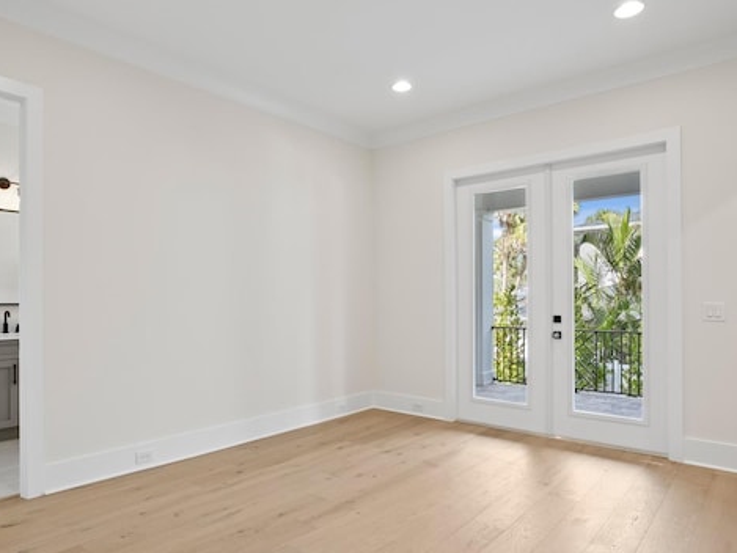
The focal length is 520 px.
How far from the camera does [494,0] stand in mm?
3245

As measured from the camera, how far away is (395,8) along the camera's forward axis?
3320 mm

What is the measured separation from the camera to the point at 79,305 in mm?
3364

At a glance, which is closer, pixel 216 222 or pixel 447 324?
pixel 216 222

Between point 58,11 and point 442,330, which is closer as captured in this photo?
point 58,11

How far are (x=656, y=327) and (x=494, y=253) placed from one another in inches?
60.7

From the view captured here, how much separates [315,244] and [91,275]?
217 centimetres

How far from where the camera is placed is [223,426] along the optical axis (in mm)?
4168

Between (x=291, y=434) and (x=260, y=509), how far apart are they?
1647mm

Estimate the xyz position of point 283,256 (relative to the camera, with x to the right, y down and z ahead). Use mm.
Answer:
(-790, -177, 4795)

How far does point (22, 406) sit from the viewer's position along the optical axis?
309 cm

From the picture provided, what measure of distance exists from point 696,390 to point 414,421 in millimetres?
2394

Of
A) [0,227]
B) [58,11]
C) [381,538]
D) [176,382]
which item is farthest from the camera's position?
[0,227]

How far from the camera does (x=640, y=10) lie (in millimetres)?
3355

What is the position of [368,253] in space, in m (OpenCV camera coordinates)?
(-0.01, -0.24, 5.73)

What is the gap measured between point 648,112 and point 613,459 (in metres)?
2.64

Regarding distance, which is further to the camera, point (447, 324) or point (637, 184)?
point (447, 324)

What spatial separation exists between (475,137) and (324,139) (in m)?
1.49

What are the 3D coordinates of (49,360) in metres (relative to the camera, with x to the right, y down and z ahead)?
(-2.00, 0.53, 3.20)

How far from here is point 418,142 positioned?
5.45 meters

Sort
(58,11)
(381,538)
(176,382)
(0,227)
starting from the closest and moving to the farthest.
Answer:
(381,538) → (58,11) → (176,382) → (0,227)

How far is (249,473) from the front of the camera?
3531 millimetres

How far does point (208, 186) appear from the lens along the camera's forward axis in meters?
4.18
